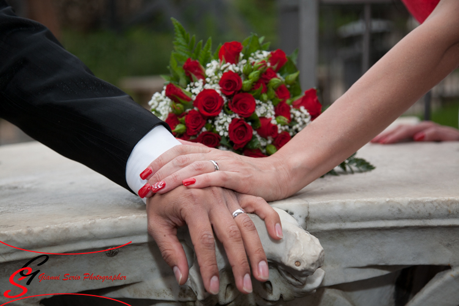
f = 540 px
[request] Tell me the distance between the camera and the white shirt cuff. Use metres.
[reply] 0.673
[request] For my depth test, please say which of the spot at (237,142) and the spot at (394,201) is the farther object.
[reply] spot at (237,142)
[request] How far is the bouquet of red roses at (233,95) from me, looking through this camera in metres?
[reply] 0.816
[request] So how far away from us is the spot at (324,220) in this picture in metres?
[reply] 0.688
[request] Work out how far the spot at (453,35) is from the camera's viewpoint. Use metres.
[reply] 0.723
